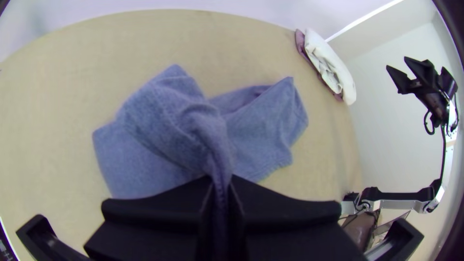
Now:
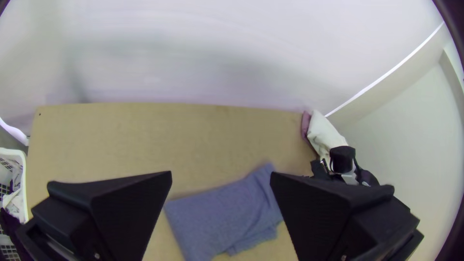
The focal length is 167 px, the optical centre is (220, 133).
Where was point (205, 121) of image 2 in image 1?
[185, 23]
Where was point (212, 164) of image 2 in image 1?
[198, 65]
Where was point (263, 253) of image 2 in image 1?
[279, 185]
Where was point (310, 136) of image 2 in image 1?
[308, 47]
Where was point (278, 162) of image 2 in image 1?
[277, 70]
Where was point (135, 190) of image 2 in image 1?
on the gripper
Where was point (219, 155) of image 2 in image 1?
[206, 56]
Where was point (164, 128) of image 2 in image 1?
[133, 32]
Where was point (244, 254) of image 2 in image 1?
hidden
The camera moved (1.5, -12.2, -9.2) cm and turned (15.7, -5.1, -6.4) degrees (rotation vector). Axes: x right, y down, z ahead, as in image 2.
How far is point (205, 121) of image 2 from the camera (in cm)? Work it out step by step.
In image 1: (185, 23)
Lens distortion: too large to triangulate
Depth ≈ 45.5 cm
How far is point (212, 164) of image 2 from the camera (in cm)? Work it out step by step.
In image 1: (198, 65)
Lens distortion: too large to triangulate
Depth ≈ 41.4 cm
